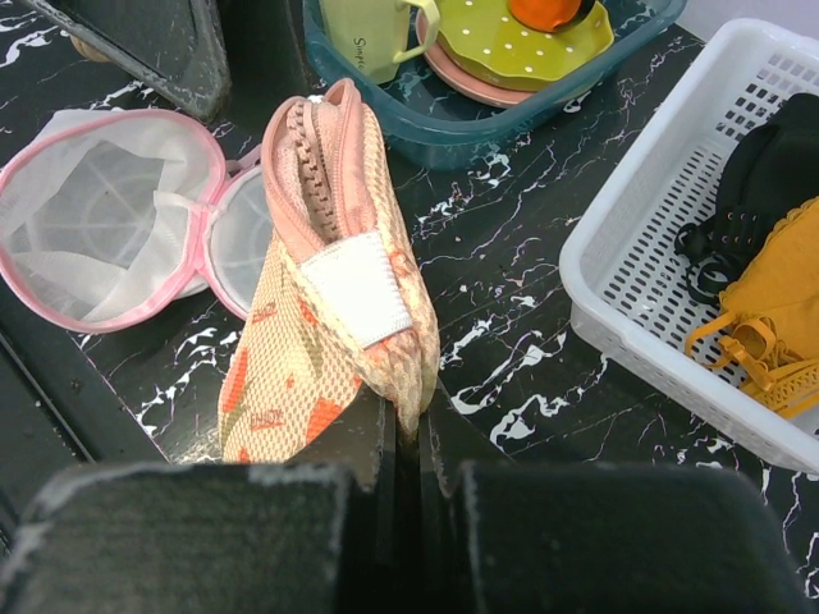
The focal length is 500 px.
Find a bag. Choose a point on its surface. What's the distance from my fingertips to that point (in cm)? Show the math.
Where the fingertips would meet: at (408, 378), depth ≈ 14.9 cm
Bag: at (126, 214), depth ≈ 42.4 cm
Ahead = object depth − fingertip depth = 42.4 − 14.9 = 27.5 cm
Right of the fingertips ≈ -24.5 cm
Down from the fingertips ≈ -10.3 cm
Distance = √(ahead² + right² + down²) = √(27.5² + (-24.5)² + (-10.3)²) = 38.2 cm
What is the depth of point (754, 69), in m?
0.448
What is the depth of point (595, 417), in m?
0.387
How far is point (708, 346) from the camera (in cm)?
41.1
